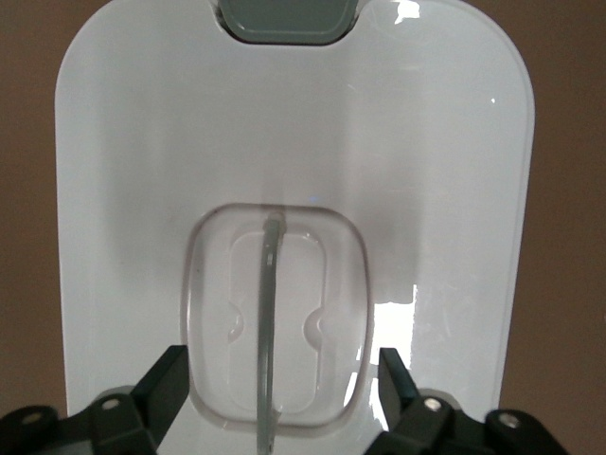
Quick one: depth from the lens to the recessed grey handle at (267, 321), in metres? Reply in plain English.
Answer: Estimated at 0.188 meters.
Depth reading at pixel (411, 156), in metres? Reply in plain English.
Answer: Its depth is about 0.167 meters.
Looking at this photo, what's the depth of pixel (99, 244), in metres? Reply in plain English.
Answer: Around 0.185 meters.
